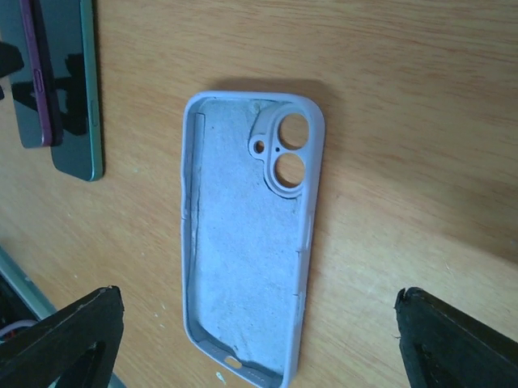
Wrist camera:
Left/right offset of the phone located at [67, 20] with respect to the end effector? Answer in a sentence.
To be in line with the phone located at [67, 20], the fingertips should slide 13.1 cm left.
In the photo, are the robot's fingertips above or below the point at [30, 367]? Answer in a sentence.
In the photo, the robot's fingertips are above the point at [30, 367].
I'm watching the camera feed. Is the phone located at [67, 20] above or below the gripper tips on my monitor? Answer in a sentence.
The phone located at [67, 20] appears above the gripper tips in the picture.
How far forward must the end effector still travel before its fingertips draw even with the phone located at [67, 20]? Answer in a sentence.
The forward distance from the fingertips along the approach axis to the phone located at [67, 20] is 17.2 cm.
